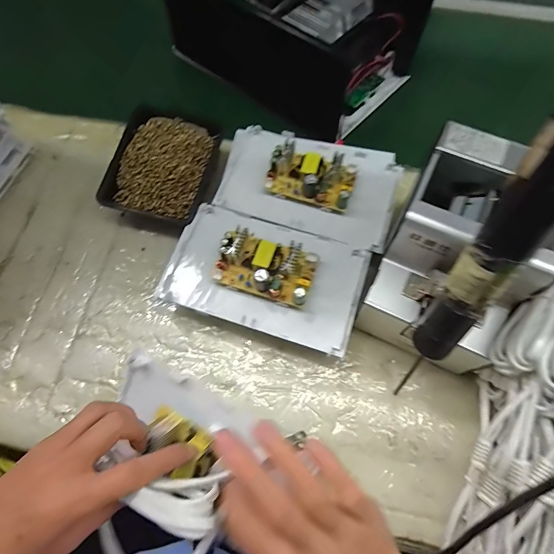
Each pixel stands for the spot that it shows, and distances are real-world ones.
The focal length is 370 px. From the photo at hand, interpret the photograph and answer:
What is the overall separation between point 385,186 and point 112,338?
35.2cm

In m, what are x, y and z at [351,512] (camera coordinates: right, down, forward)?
(0.043, 0.136, 0.210)

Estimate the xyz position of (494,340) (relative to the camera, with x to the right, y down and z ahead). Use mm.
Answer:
(191, 56, 320)

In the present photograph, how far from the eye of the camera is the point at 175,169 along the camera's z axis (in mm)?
422

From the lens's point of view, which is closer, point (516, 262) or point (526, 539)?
point (516, 262)

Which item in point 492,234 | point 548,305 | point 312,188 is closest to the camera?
point 492,234

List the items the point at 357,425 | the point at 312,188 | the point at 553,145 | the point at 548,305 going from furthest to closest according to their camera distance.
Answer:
the point at 312,188 → the point at 357,425 → the point at 548,305 → the point at 553,145

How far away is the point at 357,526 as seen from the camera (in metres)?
0.215

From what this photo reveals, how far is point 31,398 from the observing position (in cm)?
37.5

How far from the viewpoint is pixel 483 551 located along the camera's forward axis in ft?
0.997

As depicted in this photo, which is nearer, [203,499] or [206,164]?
[203,499]

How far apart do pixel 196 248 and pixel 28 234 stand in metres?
0.235

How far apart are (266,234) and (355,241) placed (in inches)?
3.86

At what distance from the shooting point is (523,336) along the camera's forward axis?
0.942 feet

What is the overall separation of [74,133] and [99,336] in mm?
318

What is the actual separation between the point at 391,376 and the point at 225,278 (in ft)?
0.664

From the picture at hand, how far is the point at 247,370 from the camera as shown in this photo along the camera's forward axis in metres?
0.393

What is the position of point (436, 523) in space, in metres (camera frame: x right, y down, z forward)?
(0.142, 0.219, 0.325)

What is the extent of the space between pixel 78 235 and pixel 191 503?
1.167 ft

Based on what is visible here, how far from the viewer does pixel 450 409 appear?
368 millimetres

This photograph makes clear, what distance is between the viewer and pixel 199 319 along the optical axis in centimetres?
39.1

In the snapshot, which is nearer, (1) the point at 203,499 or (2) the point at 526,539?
(1) the point at 203,499

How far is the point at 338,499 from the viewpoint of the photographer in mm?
205
